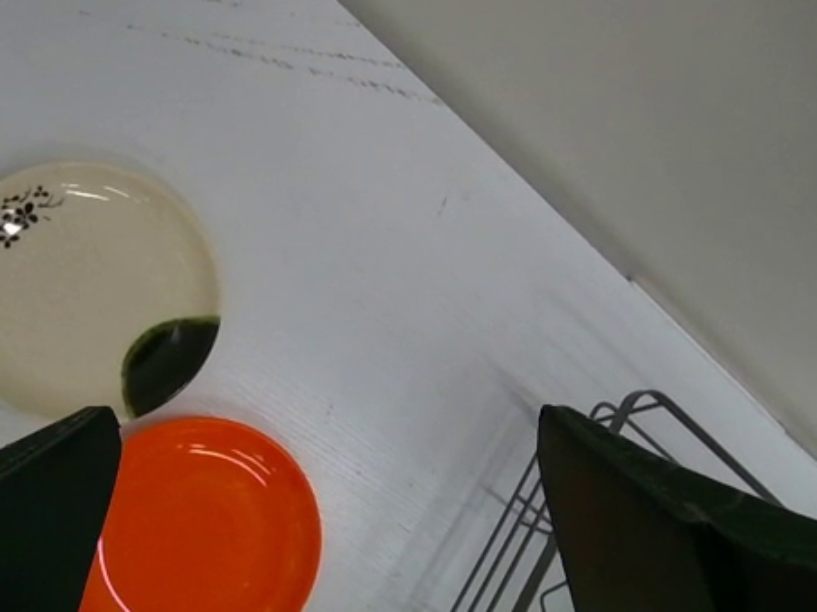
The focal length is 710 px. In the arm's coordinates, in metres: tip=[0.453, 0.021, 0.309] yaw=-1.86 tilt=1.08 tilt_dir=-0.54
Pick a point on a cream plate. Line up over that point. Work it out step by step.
Cream plate: at (78, 293)
Going straight down, the gripper lands at: (129, 433)
Error right in the image ≈ -0.031 m
Error up in the image ≈ 0.080 m
Image right, in the arm's axes = (cos(yaw), sin(yaw)) = (cos(-1.86), sin(-1.86)) = (-0.285, -0.958)
Image up, in the arm's axes = (-sin(yaw), cos(yaw)) = (0.958, -0.285)
Move = error right × image right + error up × image up = -0.031 × (-0.285, -0.958) + 0.080 × (0.958, -0.285) = (0.085, 0.007) m
New position = tip + move = (0.453, 0.021) + (0.085, 0.007) = (0.538, 0.028) m
Distance to move = √(0.085² + 0.007²) = 0.085 m
Already lined up (within 0.02 m)? 0.085 ≥ 0.02, so no
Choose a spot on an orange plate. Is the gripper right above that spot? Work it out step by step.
Orange plate: at (203, 576)
Going straight down, the gripper lands at: (129, 433)
Error right in the image ≈ 0.045 m
Error up in the image ≈ -0.084 m
Image right, in the arm's axes = (cos(yaw), sin(yaw)) = (cos(-1.86), sin(-1.86)) = (-0.285, -0.958)
Image up, in the arm's axes = (-sin(yaw), cos(yaw)) = (0.958, -0.285)
Move = error right × image right + error up × image up = 0.045 × (-0.285, -0.958) + (-0.084) × (0.958, -0.285) = (-0.093, -0.019) m
New position = tip + move = (0.453, 0.021) + (-0.093, -0.019) = (0.360, 0.002) m
Distance to move = √((-0.093)² + (-0.019)²) = 0.095 m
Lined up (within 0.02 m)? 0.095 ≥ 0.02, so no
